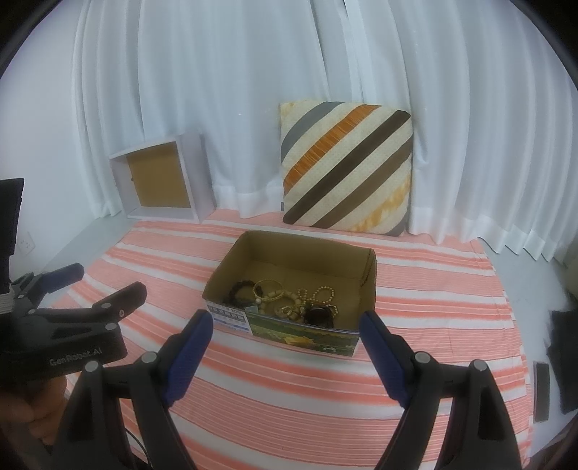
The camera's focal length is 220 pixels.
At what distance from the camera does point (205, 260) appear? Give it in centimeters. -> About 56.4 centimeters.
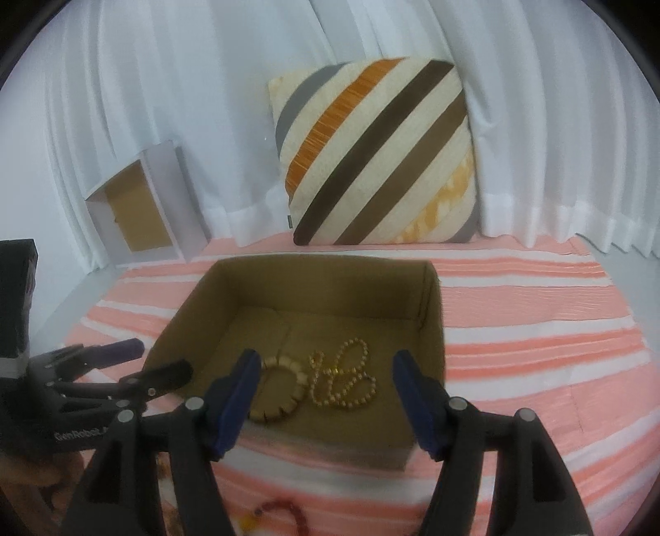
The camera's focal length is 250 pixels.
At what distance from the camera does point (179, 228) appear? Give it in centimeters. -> About 53.9 centimeters.
